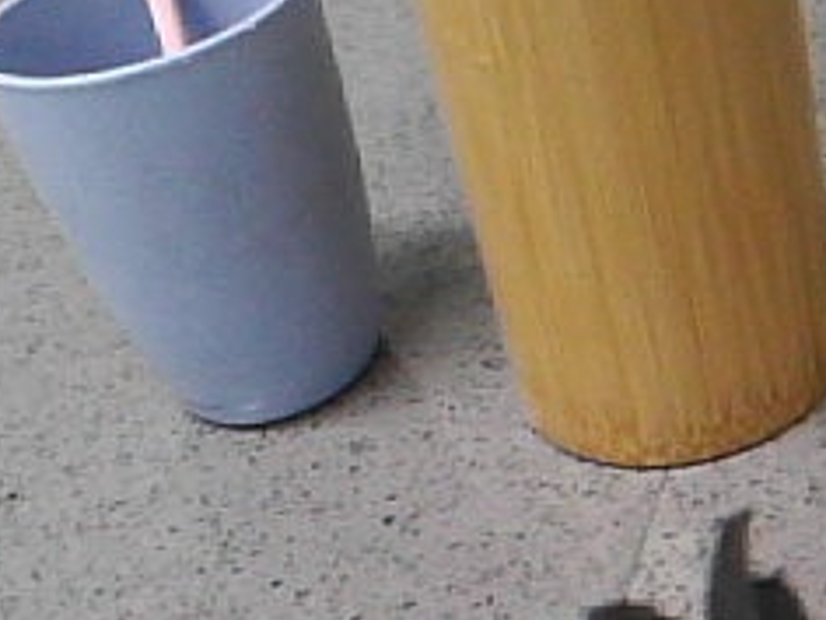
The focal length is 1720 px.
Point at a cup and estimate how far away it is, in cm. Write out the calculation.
Pixel: (197, 173)
Edges: (60, 221), (351, 143)
Apparent span = √((351 − 60)² + (221 − 143)²) = 301 px
Actual span ≈ 6.7 cm
Depth = focal length × actual span ÷ apparent span = 1720 × 6.7 ÷ 301 = 38.3 cm
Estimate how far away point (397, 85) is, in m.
0.583
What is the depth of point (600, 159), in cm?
34.3
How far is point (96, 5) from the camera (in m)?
0.423
